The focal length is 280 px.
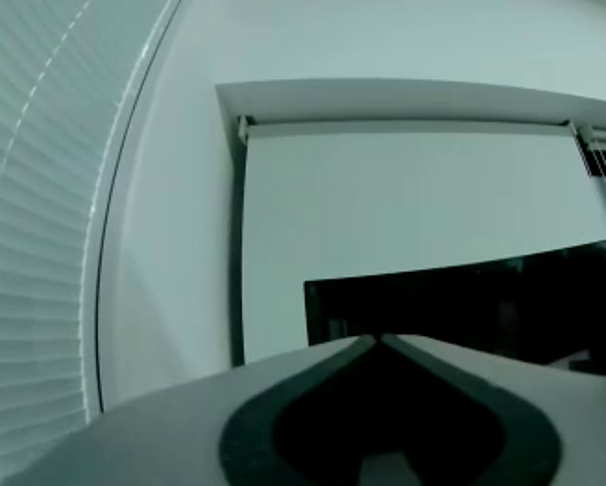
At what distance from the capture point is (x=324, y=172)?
780 millimetres

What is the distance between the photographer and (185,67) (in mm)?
539

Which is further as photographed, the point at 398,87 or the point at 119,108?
the point at 398,87

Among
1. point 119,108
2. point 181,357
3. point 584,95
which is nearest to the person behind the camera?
point 119,108

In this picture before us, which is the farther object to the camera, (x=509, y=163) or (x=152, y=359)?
(x=509, y=163)

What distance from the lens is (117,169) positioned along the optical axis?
39.4cm

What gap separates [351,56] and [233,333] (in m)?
0.876

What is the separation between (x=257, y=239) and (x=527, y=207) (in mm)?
824

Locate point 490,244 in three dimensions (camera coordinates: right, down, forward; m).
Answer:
(0.531, 0.018, 0.684)

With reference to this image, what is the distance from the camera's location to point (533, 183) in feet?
2.305

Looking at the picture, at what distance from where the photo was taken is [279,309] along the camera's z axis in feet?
2.357

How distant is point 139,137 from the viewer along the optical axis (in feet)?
1.390

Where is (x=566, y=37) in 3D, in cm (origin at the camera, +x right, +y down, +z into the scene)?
(111.2, -88.6, 66.4)

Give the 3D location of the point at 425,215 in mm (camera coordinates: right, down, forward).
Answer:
(341, -73, 723)

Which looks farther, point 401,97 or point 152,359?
point 401,97

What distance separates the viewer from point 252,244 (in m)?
0.758

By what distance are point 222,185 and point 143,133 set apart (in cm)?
37.3

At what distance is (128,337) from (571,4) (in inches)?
87.85

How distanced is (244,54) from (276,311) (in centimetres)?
73.4

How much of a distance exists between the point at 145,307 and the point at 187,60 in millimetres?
510

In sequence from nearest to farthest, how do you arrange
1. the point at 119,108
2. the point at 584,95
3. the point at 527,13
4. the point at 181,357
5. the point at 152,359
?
the point at 119,108 → the point at 152,359 → the point at 181,357 → the point at 584,95 → the point at 527,13

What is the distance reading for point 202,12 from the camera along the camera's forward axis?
0.560 m

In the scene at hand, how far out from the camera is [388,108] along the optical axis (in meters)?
0.773
